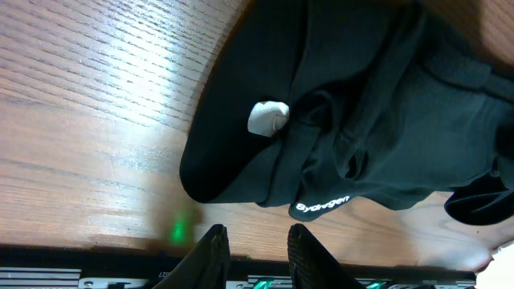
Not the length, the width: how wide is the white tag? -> 2.4 centimetres
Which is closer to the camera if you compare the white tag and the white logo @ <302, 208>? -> That would be the white tag.
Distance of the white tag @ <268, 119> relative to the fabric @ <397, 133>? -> It's about 8.5 centimetres.
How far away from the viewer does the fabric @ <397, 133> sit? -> Depth: 17.0 centimetres.
